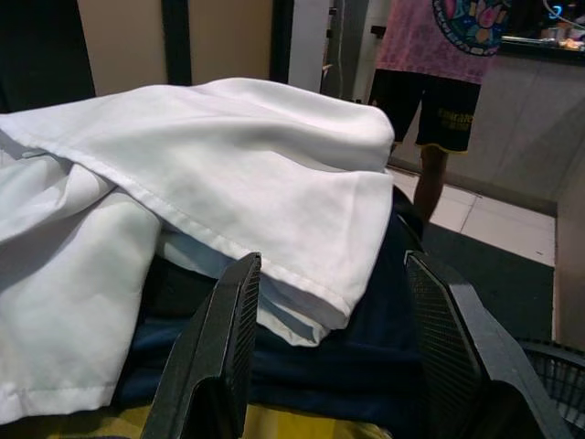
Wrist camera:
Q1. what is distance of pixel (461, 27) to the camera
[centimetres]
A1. 97.0 centimeters or so.

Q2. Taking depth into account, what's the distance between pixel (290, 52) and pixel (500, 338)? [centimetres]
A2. About 102.4 centimeters.

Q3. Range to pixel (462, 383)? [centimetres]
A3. Somewhere near 7.3 centimeters.

